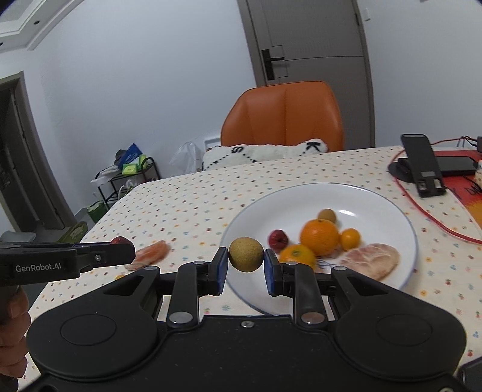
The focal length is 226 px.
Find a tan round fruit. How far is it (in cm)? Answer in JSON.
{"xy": [245, 253], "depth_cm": 13.3}
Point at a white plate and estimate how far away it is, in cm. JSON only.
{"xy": [401, 217], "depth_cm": 20.8}
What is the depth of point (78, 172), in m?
2.05
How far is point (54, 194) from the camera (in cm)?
196.4
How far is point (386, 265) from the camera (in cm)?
17.7
